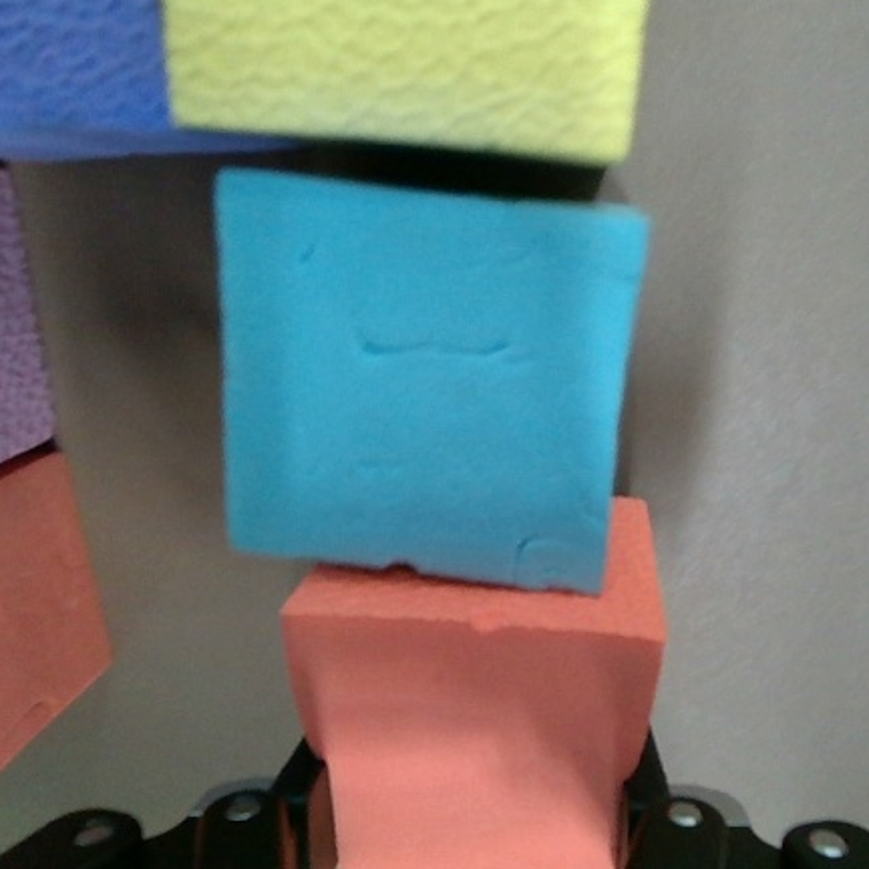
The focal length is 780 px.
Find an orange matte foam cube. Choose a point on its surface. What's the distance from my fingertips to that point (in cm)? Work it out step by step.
Where the fingertips would meet: at (484, 770), depth ≈ 16.4 cm
Orange matte foam cube: at (475, 717), depth ≈ 12.1 cm
Forward = object depth - fingertip depth = 12.1 - 16.4 = -4.3 cm
Right of the fingertips ≈ 0.1 cm
Down from the fingertips ≈ -2.5 cm
Straight-line distance = √(forward² + right² + down²) = √((-4.3)² + 0.1² + (-2.5)²) = 5.0 cm
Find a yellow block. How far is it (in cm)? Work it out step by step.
Position in the image: (519, 69)
Opposite edges: (169, 74), (638, 74)
Size in pixels = 638 - 169 = 469 px
True size ≈ 5.8 cm
Distance from the camera = focal length × true size / size in pixels = 780 × 5.8 / 469 = 9.6 cm
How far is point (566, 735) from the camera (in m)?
0.122
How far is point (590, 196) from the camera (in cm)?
15.8
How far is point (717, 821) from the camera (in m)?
0.115
